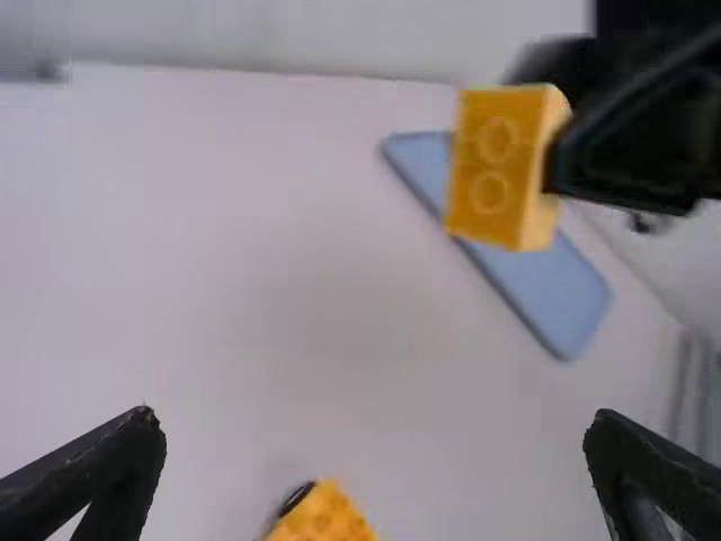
What's the lateral misalignment of the yellow block seen at (507, 129) relative to the jaws? Use a full sentence.

Lining my fingers up with the yellow block seen at (507, 129) takes a sideways move of 3.9 centimeters right.

Tell me whether the jaws would still fall short of the yellow block seen at (507, 129) once pushed 9.4 centimeters along their axis.

Nope.

In the tool frame, what's the up-or-down component of the offset to the yellow block seen at (507, 129) from the tool axis? Use a full sentence.

Looking through the wrist camera, the vertical separation between the gripper's forward line and the yellow block seen at (507, 129) is 5.5 centimeters up.

